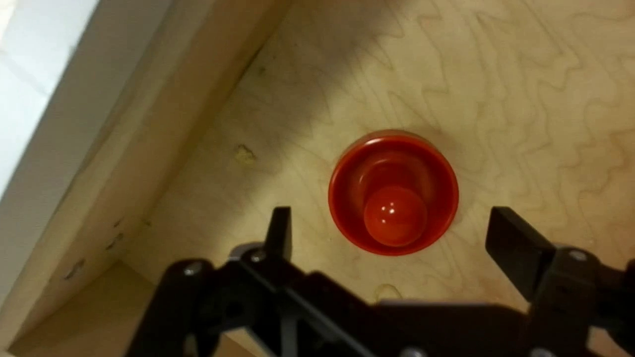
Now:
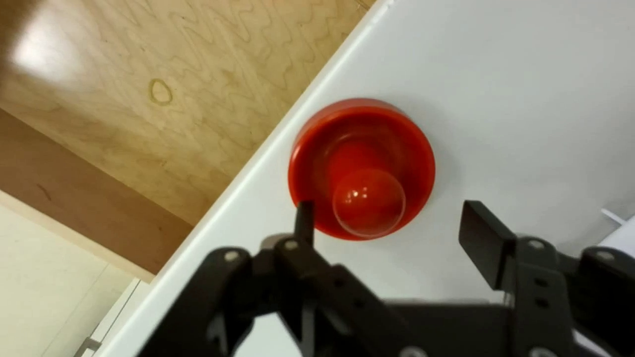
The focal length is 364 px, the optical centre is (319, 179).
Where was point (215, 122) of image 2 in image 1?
hidden
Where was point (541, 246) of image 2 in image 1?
on the gripper
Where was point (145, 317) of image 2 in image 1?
out of view
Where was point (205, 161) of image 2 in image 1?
out of view
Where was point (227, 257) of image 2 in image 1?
on the gripper
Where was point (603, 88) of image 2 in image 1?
out of view
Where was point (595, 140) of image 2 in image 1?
out of view
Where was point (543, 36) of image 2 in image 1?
out of view
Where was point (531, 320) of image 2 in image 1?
on the gripper
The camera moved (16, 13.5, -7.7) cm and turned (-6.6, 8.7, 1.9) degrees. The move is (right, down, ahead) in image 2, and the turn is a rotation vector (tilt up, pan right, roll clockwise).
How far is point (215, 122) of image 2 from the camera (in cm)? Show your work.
In image 1: hidden, so can't triangulate
Estimated depth ≈ 35.6 cm
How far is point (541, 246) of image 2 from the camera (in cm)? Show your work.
In image 1: it moves with the camera, so can't triangulate
Estimated depth ≈ 12.0 cm
